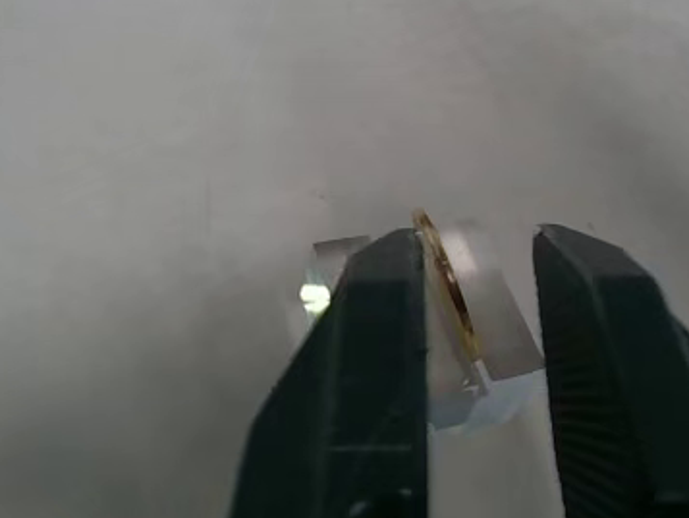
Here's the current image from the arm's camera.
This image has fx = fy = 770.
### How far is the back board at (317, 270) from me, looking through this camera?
I can't see the back board here.

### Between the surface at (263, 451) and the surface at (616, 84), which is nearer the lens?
The surface at (263, 451), by the look of it.

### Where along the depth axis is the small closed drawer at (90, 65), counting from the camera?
This photo doesn't show any small closed drawer.

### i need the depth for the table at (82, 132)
140 mm.

